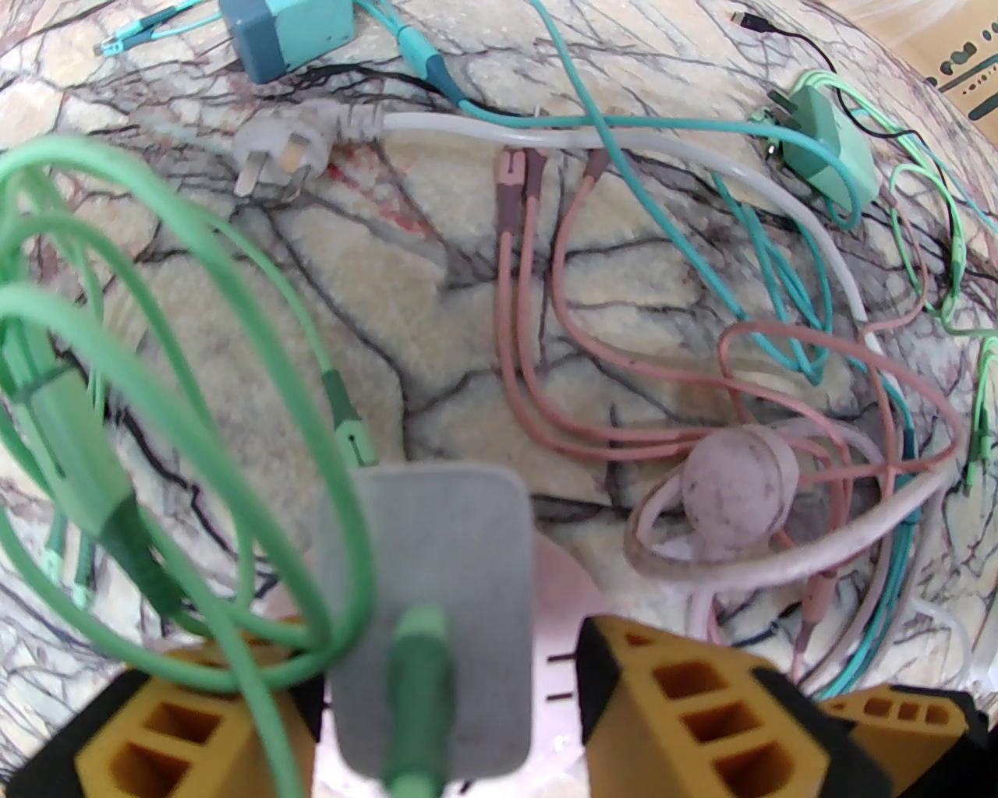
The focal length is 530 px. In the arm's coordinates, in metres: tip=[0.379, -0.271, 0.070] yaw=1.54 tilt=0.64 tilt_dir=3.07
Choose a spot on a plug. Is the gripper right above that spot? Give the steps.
Plug: at (424, 576)
Where the gripper would land: (428, 624)
Offset right in the image ≈ -0.001 m
Offset up in the image ≈ 0.014 m
Image right, in the arm's axes = (cos(yaw), sin(yaw)) = (cos(1.54), sin(1.54)) = (0.031, 1.000)
Image up, in the arm's axes = (-sin(yaw), cos(yaw)) = (-1.000, 0.031)
Move = offset right × image right + offset up × image up = -0.001 × (0.031, 1.000) + 0.014 × (-1.000, 0.031) = (-0.014, -0.001) m
New position = tip + move = (0.379, -0.271) + (-0.014, -0.001) = (0.365, -0.272) m
Distance to move = √((-0.014)² + (-0.001)²) = 0.014 m
Lined up (within 0.02 m)? 0.014 < 0.02, so yes
